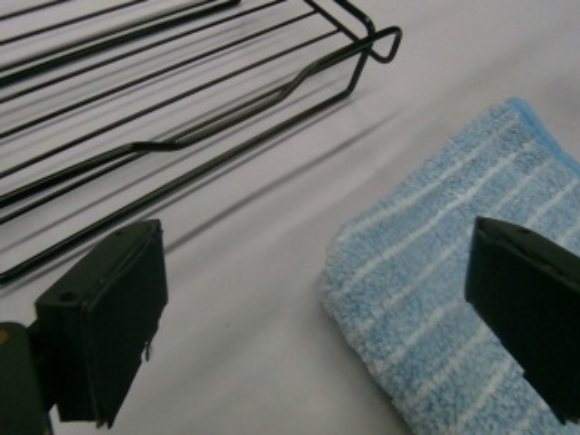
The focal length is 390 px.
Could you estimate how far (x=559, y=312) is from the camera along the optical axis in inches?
2.74

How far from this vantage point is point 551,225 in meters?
0.17

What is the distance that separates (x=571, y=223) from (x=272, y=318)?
0.444ft

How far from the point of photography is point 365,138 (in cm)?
21.7

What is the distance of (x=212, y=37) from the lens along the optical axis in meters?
0.25

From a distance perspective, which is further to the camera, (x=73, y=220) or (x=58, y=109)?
(x=58, y=109)

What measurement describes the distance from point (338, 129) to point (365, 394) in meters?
0.13

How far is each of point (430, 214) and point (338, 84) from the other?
112 millimetres

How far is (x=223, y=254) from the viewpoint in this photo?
169 mm

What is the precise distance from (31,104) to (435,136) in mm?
218

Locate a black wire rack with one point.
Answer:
(116,116)

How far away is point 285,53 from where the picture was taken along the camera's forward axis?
246 mm

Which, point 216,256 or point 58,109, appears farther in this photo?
point 58,109

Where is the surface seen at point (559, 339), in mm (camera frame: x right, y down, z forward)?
(47, 21, 70)

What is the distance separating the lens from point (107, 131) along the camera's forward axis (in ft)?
0.64

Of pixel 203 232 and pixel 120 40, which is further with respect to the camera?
pixel 120 40

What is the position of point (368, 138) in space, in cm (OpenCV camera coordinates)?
(4.3, -4.3, 21.7)

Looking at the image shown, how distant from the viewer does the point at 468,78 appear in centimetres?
25.8
